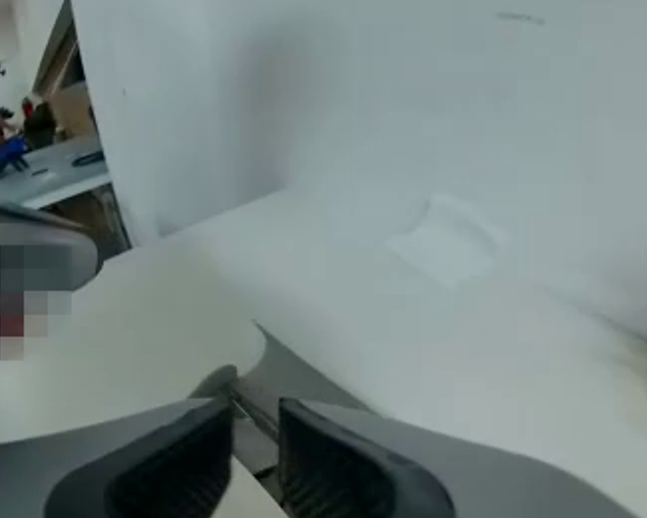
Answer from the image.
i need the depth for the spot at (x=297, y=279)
approximately 33.9 cm
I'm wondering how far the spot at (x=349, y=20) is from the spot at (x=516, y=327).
approximately 40.8 cm
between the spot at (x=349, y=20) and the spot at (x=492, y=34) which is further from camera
the spot at (x=349, y=20)
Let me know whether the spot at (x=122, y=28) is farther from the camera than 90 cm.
no
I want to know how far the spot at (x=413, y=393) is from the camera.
approximately 23.4 cm
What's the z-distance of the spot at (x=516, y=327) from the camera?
approximately 28.9 cm
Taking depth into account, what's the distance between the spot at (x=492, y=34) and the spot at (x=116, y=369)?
approximately 48.5 cm
